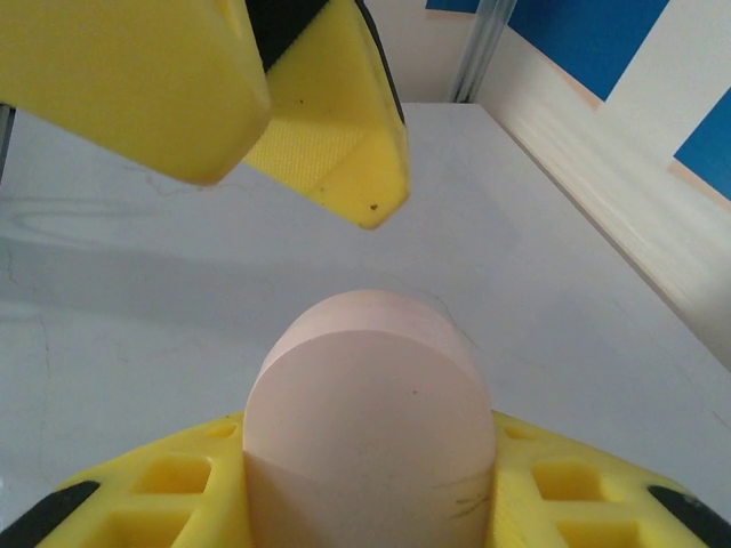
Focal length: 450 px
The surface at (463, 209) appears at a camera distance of 59.4 cm.
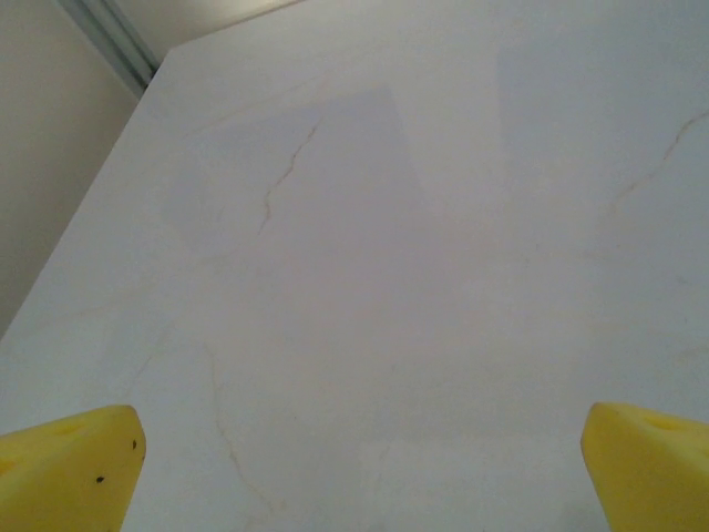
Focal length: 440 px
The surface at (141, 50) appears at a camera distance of 49.9 cm.
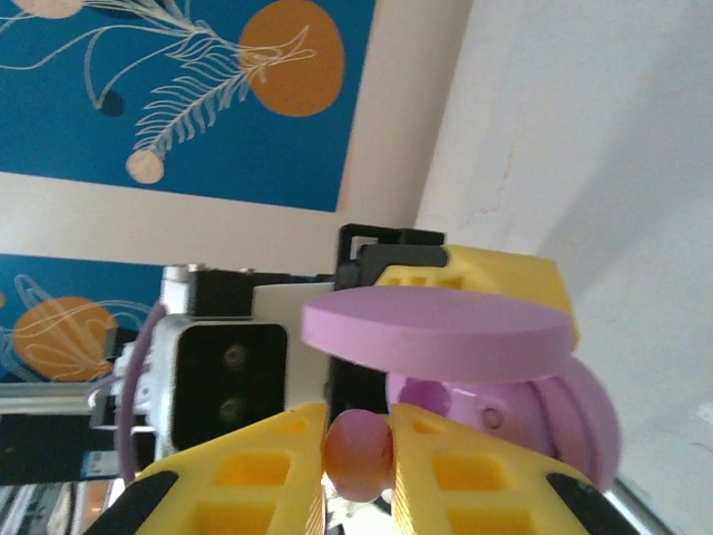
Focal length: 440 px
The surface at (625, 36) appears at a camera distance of 39.4 cm.
